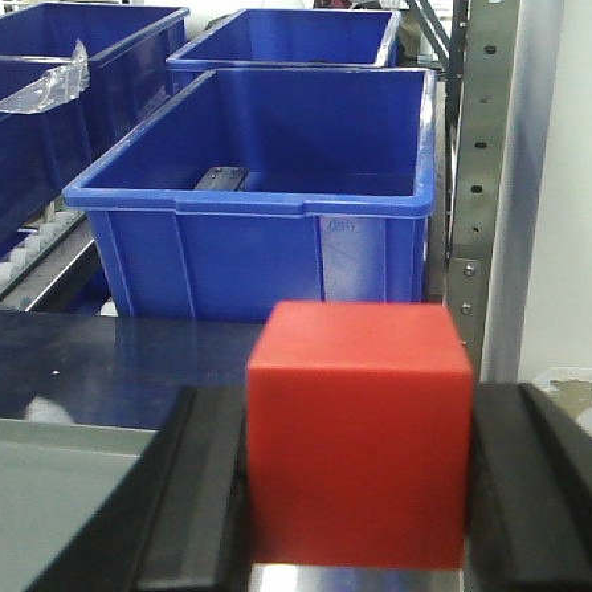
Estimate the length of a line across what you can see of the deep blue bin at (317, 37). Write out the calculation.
Actual size ~ 40.1 cm
Edges: (176, 52), (396, 29)
Apparent size = sqrt((396 - 176)**2 + (52 - 29)**2) = 221 px
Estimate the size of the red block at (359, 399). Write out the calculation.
Actual size ~ 4.1 cm
Edges: (357, 566), (361, 304)
Apparent size = sqrt((361 - 357)**2 + (566 - 304)**2) = 262 px
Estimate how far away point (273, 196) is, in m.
0.597
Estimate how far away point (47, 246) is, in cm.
88.5
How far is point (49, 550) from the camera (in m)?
0.398
